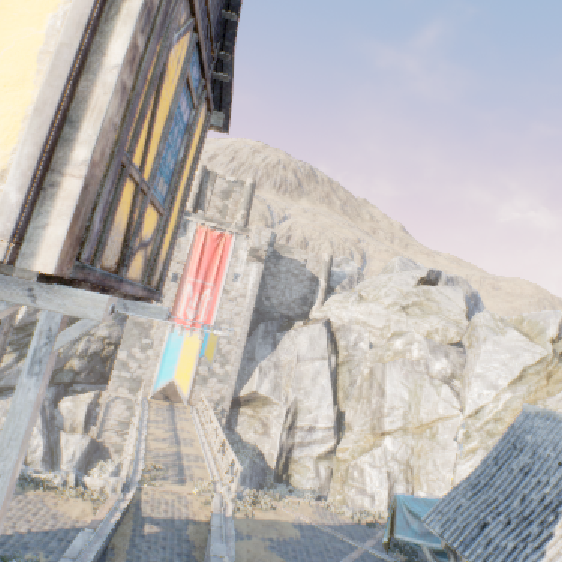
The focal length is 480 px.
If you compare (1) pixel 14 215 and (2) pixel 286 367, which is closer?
(1) pixel 14 215

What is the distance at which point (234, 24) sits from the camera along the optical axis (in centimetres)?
687

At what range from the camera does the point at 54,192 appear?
3.28 metres

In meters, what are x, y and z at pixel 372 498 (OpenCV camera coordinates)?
(5.95, 13.65, 31.69)

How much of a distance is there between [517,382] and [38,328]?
32.4 metres

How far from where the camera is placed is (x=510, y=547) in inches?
367

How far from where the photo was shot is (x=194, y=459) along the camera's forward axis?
24478 mm

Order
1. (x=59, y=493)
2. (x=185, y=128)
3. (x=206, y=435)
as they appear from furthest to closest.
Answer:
(x=206, y=435)
(x=59, y=493)
(x=185, y=128)

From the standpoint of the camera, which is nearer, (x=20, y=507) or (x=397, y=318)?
(x=20, y=507)

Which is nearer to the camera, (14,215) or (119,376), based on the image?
(14,215)

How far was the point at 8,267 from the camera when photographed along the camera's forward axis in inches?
128

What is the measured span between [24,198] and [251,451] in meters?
36.2

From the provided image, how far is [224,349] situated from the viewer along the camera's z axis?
38.7 metres

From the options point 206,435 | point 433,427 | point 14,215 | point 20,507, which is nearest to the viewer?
point 14,215

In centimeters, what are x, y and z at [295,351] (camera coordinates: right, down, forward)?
(138, 563, 4058)

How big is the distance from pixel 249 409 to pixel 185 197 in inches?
1347

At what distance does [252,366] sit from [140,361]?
8.71 meters

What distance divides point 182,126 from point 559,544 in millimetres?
9559

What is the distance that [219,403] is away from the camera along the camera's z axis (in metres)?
38.5

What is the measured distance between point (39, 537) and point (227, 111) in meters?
13.3

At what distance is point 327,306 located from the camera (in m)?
42.8

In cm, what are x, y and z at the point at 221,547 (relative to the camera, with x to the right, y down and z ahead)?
(-167, 762, 1485)

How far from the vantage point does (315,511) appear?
21.1m
